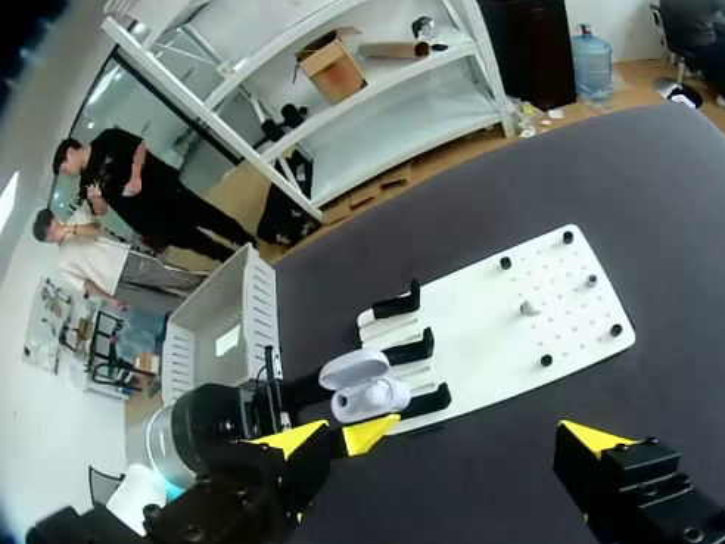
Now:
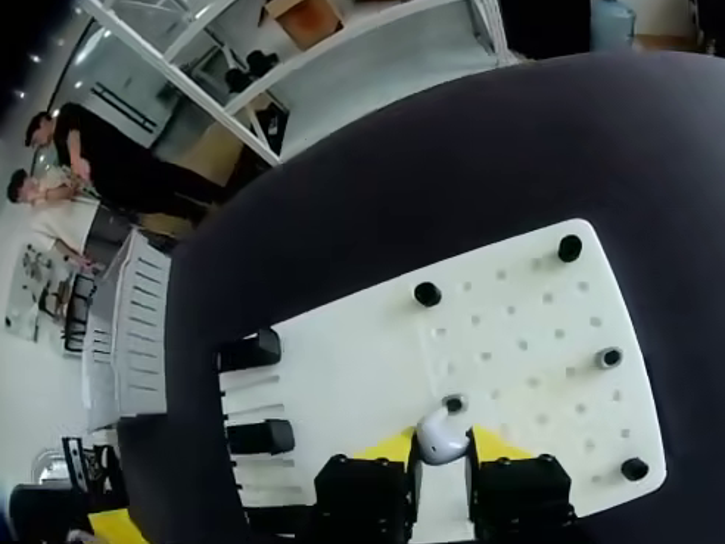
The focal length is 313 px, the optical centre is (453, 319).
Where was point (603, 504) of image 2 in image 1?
[606, 354]
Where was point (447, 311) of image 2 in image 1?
[515, 270]
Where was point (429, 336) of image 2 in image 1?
[508, 282]
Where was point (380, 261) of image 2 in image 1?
[475, 253]
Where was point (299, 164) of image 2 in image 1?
[401, 202]
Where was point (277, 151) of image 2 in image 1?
[308, 195]
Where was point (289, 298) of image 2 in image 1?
[417, 277]
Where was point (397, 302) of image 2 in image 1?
[489, 269]
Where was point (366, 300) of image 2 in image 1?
[471, 271]
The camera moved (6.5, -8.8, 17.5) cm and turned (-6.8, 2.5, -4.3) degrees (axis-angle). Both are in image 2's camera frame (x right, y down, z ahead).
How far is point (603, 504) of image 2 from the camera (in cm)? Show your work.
Match in image 1: (606, 354)
Lens distortion: too large to triangulate
Depth by eye ≈ 12.9 cm
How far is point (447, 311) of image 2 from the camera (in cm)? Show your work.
Match in image 1: (515, 270)
Lens distortion: small
Corrected for the turn = (515, 270) rotated by (6.8, -2.5, 4.3) degrees = (507, 236)
Parallax in y = 236 - 311 = -75 px
Pixels from centre = 236 - 319 = -83 px
Depth = (focal length * move down - pixels from centre * move ahead) / parallax = (313 * (-8.8) - (-83) * 17.5) / (-75) = (-2754.4 - (-1452.5)) / (-75) = -1301.9 / (-75) = 17.4 cm
